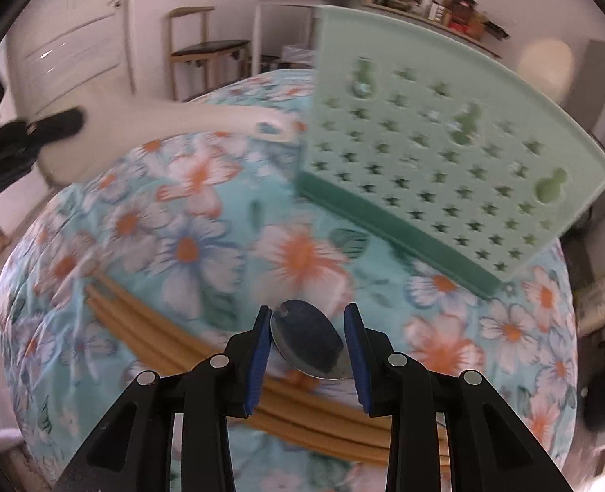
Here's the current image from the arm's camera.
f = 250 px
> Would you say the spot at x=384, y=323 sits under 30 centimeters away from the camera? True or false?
True.
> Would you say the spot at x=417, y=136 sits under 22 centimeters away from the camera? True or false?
True.
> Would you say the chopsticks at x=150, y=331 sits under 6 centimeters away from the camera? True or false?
False.
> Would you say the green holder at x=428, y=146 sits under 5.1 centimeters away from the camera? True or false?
False.
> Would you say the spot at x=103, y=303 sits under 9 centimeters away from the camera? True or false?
False.
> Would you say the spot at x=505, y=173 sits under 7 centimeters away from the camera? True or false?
False.
